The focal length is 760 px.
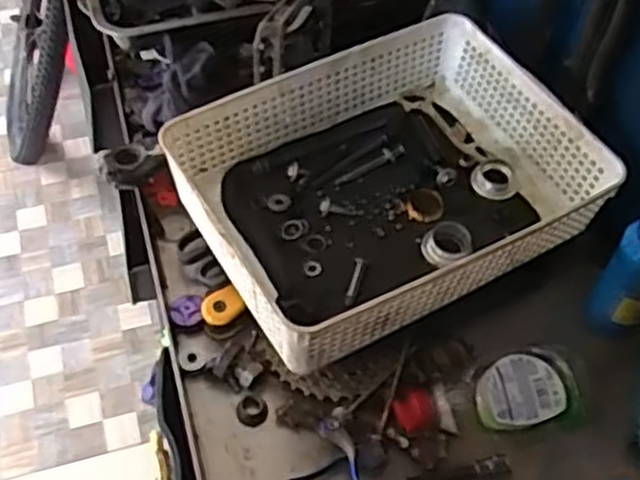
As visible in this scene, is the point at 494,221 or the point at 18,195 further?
the point at 18,195

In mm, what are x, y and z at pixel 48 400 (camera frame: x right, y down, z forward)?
(-547, 323, 1515)

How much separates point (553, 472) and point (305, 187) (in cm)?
32.5

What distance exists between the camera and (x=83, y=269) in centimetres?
169.1

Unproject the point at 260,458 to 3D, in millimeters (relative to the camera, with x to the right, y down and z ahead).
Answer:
(-48, 175, 607)

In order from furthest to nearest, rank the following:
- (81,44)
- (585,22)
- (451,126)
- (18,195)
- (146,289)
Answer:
1. (18,195)
2. (146,289)
3. (81,44)
4. (451,126)
5. (585,22)

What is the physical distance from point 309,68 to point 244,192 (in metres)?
0.129

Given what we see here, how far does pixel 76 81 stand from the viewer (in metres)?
2.029

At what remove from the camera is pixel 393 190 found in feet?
2.314

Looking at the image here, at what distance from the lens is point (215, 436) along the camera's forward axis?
61.5 cm

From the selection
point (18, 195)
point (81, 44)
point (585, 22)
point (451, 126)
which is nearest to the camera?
point (585, 22)

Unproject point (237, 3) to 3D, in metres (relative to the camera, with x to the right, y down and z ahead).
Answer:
(-0.085, -0.243, 0.776)

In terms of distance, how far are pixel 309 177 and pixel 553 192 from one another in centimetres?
22.9

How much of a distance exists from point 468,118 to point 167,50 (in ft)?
1.026

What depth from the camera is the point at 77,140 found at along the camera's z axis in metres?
1.919

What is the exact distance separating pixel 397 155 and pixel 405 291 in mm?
195

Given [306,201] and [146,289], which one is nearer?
[306,201]

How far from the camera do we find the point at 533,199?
2.373ft

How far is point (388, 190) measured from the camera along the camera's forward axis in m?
0.705

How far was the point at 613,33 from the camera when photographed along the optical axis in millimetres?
634

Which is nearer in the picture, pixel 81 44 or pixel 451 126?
pixel 451 126

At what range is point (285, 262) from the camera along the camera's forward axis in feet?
2.183

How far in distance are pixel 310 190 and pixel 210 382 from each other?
197 mm
